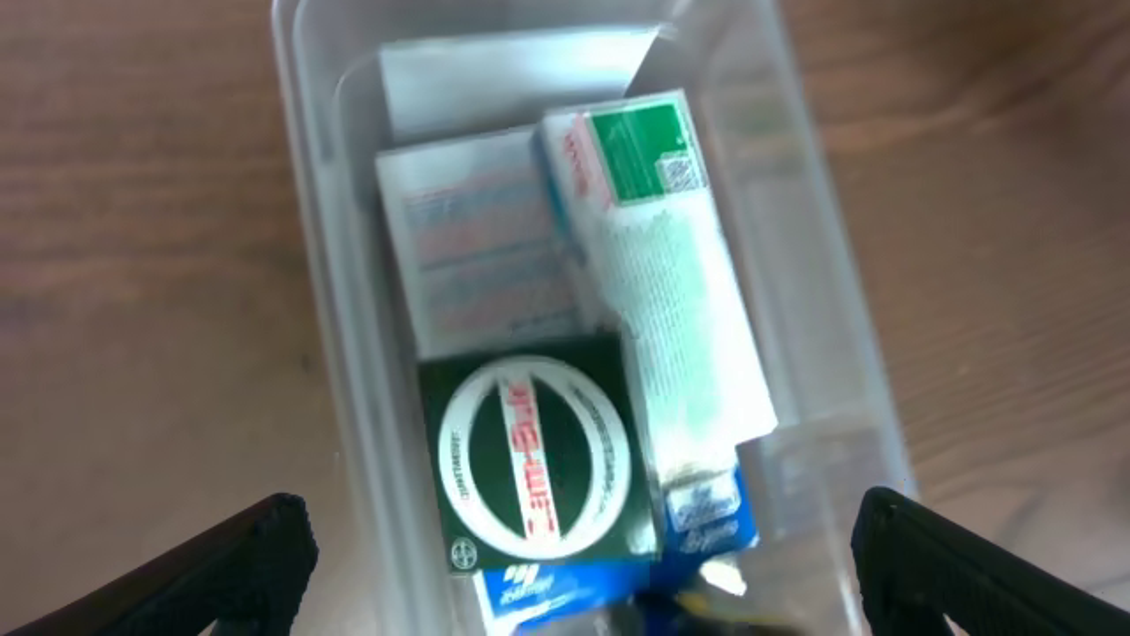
Q1. what depth is the container seen at x=406, y=71 at
Use inches.
A1. 7.4 inches

Q2. What gripper opening do I need for the green Zam-Buk box seen at x=542, y=488, in inches?
A2. 2.3 inches

Q3. Based on this photo, what's the distance between the green Zam-Buk box seen at x=542, y=488 and the container seen at x=406, y=71, in inches?
A3. 5.5 inches

